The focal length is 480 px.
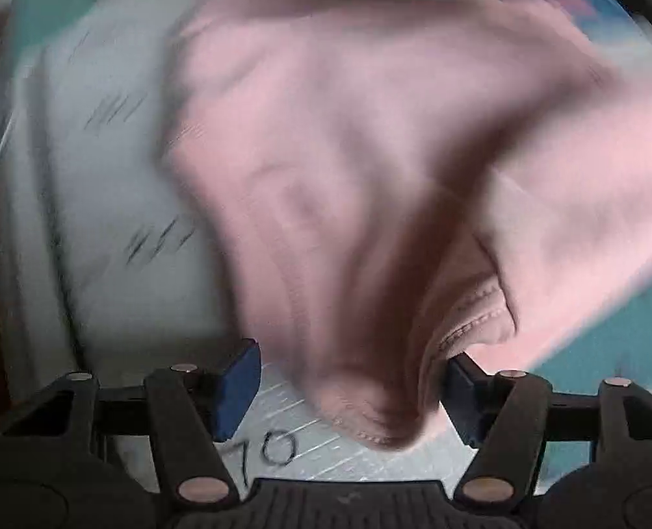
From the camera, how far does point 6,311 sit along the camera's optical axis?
0.178 m

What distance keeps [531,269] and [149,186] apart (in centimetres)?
17.4

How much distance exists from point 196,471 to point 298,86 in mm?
227

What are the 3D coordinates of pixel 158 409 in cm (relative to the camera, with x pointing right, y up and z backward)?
(-3.0, -2.6, -8.1)

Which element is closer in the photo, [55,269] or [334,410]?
[334,410]

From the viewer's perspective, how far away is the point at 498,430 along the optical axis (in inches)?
2.93

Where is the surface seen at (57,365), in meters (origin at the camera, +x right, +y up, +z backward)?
(-0.105, -0.041, -0.167)

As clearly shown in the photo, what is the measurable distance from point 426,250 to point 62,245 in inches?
6.28

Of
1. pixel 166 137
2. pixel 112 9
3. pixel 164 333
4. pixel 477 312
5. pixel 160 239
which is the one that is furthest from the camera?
pixel 112 9

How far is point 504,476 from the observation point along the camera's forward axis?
0.061 m

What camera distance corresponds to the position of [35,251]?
0.197m

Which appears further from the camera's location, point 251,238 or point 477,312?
point 251,238

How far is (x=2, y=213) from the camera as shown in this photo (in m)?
0.209

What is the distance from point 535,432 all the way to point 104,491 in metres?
0.066

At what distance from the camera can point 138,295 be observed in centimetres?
18.8

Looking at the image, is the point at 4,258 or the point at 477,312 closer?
the point at 477,312

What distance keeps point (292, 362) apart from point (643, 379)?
6.04 inches

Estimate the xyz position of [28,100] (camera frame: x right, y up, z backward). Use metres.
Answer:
(-0.197, 0.104, -0.264)

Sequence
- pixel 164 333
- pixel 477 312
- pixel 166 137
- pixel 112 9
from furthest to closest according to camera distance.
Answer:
pixel 112 9, pixel 166 137, pixel 164 333, pixel 477 312

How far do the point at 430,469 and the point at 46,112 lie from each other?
11.21 inches

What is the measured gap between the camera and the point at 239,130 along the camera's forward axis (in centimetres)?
23.7

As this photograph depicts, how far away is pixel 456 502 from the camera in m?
0.058

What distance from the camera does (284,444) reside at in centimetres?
15.8
